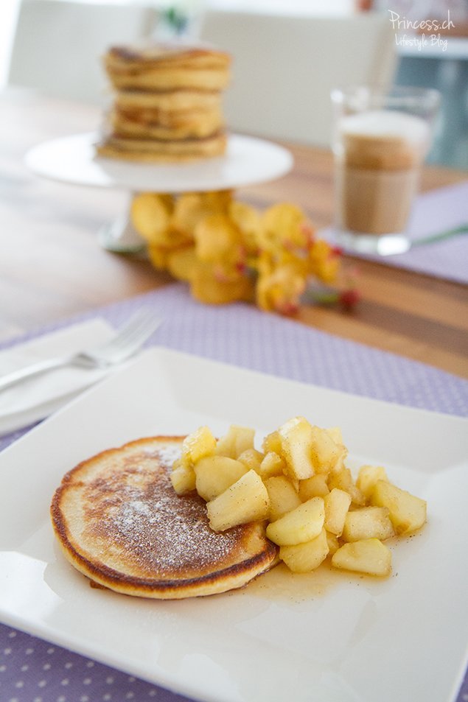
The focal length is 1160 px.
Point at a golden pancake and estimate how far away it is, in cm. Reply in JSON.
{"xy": [150, 527], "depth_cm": 61.4}
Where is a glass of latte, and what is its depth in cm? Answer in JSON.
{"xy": [379, 163], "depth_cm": 99.6}
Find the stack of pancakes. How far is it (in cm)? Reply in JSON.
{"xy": [166, 102], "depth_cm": 99.0}
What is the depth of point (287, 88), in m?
1.459
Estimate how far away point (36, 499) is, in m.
0.642
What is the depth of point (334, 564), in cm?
61.0
